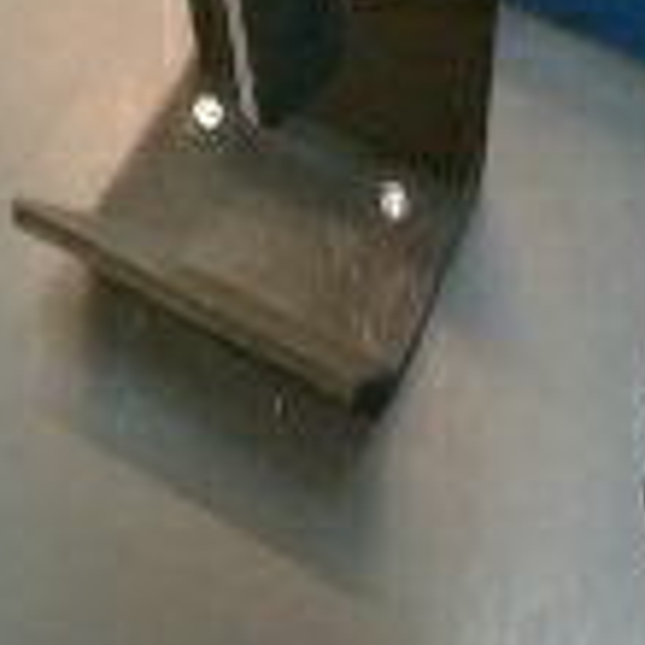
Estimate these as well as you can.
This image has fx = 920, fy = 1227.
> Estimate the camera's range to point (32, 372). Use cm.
31.5 cm
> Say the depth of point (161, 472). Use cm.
29.4 cm
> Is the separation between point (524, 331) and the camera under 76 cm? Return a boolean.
True
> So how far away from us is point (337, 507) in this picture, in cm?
28.4 cm
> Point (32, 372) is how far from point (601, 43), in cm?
23.8 cm
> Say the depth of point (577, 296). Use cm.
31.4 cm
